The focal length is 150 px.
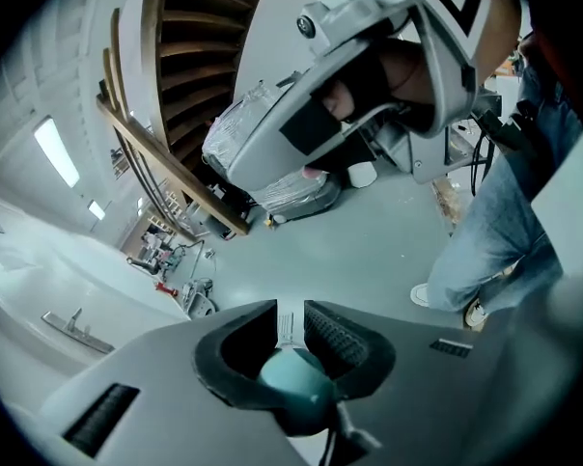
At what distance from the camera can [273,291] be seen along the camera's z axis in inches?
46.47

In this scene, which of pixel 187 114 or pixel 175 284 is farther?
pixel 175 284

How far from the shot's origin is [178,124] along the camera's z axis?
1163 mm

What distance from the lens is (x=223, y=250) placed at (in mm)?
2130

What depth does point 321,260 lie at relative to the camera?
109.6 centimetres

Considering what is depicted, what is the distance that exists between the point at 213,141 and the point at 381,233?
1.443m

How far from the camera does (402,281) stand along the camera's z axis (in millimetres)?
694

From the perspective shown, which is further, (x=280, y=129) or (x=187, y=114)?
(x=187, y=114)

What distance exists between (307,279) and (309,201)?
0.667m

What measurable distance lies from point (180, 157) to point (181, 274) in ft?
8.244

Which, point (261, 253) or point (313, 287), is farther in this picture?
point (261, 253)

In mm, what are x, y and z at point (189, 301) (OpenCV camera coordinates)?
(-1387, 940, 1651)

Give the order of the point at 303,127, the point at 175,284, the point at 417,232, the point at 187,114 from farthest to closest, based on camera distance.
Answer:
the point at 175,284
the point at 187,114
the point at 417,232
the point at 303,127

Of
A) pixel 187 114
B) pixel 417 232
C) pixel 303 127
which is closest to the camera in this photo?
pixel 303 127

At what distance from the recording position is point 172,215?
7.963ft

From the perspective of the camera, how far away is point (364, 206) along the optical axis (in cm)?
113.1

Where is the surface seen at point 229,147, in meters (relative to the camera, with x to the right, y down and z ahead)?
(-0.477, -0.659, 0.973)

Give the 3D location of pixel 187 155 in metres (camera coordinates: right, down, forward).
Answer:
(-1.344, -1.001, 1.524)

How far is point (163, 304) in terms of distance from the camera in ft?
4.785

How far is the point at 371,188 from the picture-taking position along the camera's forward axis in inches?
47.01

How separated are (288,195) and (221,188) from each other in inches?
51.33

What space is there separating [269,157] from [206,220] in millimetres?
2167
